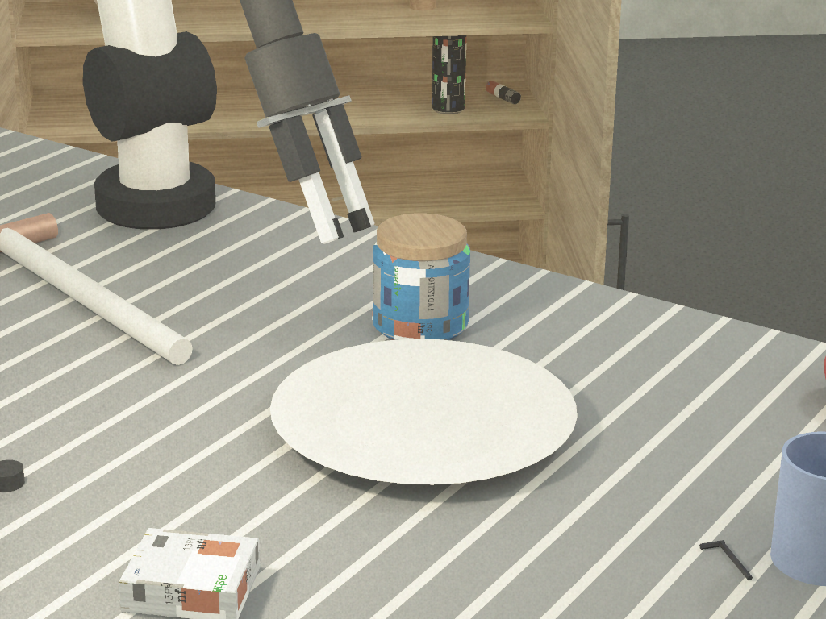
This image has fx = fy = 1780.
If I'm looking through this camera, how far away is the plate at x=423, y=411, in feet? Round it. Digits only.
5
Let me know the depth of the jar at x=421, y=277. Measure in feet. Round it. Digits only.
5
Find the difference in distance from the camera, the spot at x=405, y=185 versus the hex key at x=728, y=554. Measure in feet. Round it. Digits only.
5
